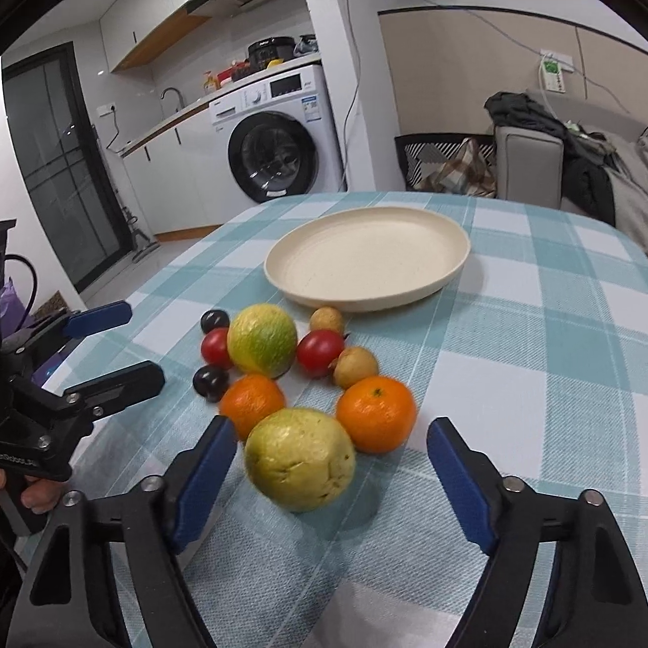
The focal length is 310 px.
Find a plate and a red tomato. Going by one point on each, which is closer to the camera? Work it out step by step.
Plate: at (365, 259), depth ~ 29.3 cm
Red tomato: at (320, 347), depth ~ 18.0 cm
Depths: 18.0 < 29.3
Closer: red tomato
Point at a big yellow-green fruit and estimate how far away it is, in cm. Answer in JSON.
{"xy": [298, 453], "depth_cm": 11.1}
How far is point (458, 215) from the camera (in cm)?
35.4
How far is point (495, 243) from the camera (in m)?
0.283
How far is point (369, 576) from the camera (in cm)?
10.4
